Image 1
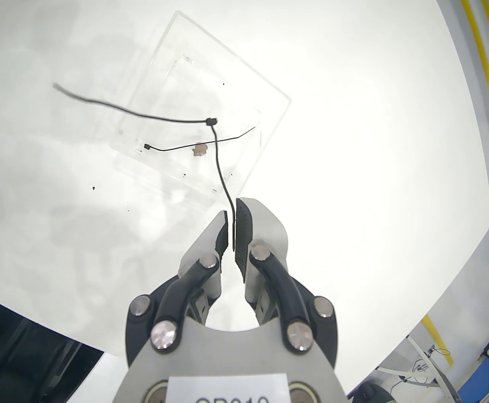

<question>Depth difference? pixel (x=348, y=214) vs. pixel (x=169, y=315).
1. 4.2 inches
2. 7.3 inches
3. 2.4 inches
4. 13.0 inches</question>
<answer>2</answer>
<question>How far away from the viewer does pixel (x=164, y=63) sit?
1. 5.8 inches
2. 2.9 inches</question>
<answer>1</answer>
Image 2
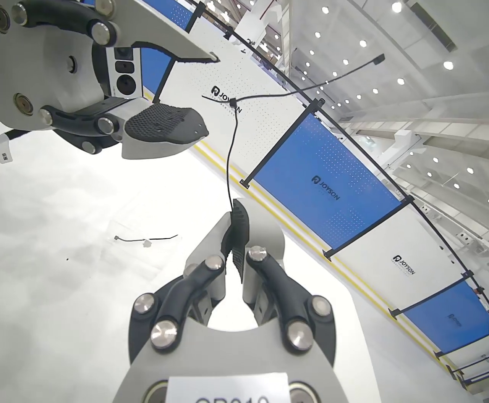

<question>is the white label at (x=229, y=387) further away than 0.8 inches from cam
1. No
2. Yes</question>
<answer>2</answer>
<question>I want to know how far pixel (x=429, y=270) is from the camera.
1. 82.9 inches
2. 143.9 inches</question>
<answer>1</answer>
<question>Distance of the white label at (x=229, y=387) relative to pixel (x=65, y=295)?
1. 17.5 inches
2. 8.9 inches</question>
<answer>2</answer>
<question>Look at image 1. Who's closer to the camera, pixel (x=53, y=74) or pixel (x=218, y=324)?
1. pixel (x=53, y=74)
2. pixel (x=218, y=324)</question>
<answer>1</answer>
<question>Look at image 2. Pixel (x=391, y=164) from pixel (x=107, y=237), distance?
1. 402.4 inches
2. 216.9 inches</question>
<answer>2</answer>
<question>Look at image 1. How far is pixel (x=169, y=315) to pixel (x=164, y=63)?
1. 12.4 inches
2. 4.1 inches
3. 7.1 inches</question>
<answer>3</answer>
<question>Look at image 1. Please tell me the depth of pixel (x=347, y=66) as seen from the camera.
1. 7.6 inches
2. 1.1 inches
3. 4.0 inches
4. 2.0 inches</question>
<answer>1</answer>
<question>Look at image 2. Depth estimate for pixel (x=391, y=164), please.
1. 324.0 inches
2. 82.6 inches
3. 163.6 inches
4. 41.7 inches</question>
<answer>3</answer>
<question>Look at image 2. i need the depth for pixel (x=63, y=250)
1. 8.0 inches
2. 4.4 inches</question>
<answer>1</answer>
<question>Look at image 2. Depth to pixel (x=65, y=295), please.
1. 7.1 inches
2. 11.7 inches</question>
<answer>1</answer>
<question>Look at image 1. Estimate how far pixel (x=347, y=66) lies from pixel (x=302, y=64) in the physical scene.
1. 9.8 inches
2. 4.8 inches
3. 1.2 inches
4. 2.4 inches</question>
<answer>4</answer>
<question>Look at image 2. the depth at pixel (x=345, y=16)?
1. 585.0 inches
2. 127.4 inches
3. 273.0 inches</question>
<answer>2</answer>
